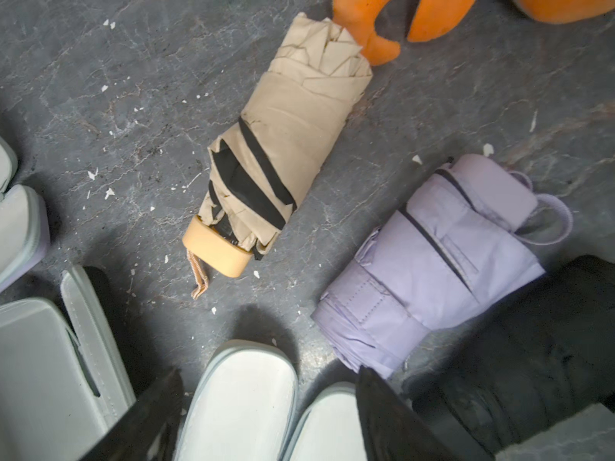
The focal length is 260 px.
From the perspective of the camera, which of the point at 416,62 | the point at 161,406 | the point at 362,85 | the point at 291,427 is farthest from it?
the point at 291,427

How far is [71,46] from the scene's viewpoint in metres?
0.210

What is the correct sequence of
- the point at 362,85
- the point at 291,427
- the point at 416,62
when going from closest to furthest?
the point at 362,85
the point at 416,62
the point at 291,427

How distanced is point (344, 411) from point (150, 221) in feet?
0.730

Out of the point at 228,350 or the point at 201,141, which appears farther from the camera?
the point at 201,141

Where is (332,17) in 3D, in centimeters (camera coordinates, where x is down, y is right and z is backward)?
(-15.4, 1.8, -20.5)

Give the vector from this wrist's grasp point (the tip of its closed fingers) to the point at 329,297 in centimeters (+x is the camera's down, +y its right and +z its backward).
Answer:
(-0.5, 2.7, -10.1)

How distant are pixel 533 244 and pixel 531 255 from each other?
0.045m

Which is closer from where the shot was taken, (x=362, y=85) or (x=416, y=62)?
(x=362, y=85)

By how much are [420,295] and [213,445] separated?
19.7 centimetres

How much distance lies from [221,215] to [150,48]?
0.160 m

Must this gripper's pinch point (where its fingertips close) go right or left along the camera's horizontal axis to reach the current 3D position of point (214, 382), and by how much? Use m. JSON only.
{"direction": "left", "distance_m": 0.059}

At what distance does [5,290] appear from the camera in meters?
0.228

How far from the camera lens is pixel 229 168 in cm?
16.3

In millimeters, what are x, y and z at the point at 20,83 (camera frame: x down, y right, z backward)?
(-133, -277, -213)

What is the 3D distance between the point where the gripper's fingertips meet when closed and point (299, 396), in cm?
15.4

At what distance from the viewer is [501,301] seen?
8.38 inches

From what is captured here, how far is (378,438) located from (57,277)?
30.6 centimetres

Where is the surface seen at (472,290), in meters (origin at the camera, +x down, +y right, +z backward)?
(0.035, 0.102, -0.179)

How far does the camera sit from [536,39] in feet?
0.662

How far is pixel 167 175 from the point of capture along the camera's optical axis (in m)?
0.215

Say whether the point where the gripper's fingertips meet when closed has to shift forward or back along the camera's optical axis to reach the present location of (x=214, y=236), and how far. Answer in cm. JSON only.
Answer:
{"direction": "forward", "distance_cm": 8.7}

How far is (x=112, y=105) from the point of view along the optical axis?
0.698 ft

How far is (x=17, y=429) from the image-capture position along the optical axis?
19.6cm

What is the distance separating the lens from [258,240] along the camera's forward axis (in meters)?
0.182

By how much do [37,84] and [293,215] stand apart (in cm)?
27.1

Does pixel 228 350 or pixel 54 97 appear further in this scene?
pixel 54 97
